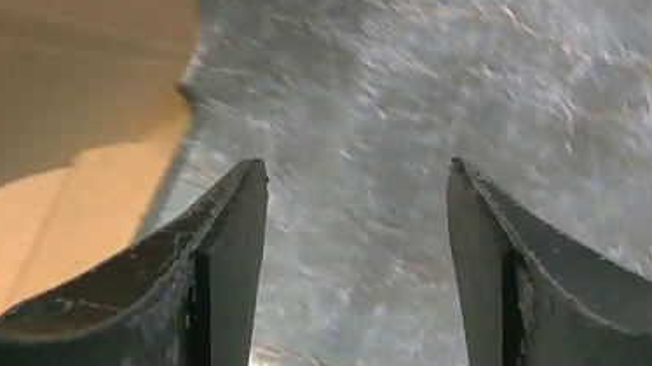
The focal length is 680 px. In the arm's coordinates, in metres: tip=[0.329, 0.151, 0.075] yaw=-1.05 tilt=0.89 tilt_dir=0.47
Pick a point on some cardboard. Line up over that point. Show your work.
Cardboard: at (6, 4)
Going straight down, the gripper lands at: (344, 154)
Offset right in the picture ≈ -0.051 m
Offset up in the picture ≈ 0.030 m
Picture right, in the arm's axes = (cos(yaw), sin(yaw)) = (cos(-1.05), sin(-1.05)) = (0.498, -0.867)
Picture up, in the arm's axes = (-sin(yaw), cos(yaw)) = (0.867, 0.498)
Move = offset right × picture right + offset up × picture up = -0.051 × (0.498, -0.867) + 0.030 × (0.867, 0.498) = (0.001, 0.059) m
Goal = tip + move = (0.329, 0.151) + (0.001, 0.059) = (0.330, 0.210) m
Length of the move = √(0.001² + 0.059²) = 0.059 m
Lined up before moving (within 0.02 m)? 0.059 ≥ 0.02, so no
